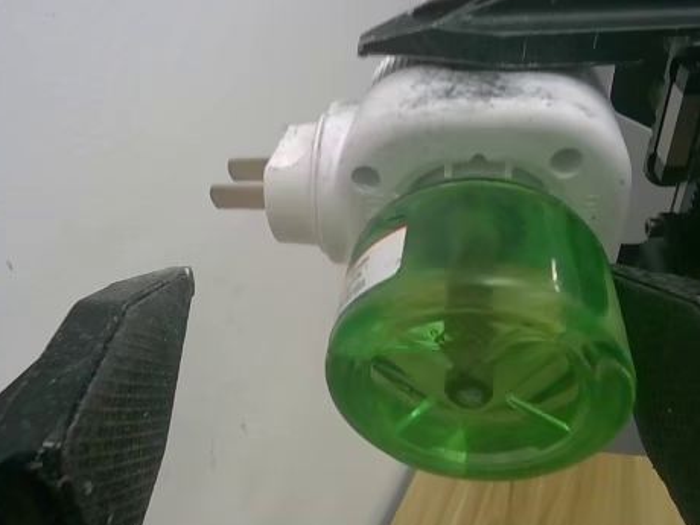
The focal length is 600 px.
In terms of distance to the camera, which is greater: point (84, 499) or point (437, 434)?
That's point (437, 434).

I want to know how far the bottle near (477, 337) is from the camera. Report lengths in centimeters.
The camera is 8.1 cm from the bottle near (477, 337).

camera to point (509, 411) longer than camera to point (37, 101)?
Nope.

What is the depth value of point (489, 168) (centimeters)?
Looks like 9.4 cm.

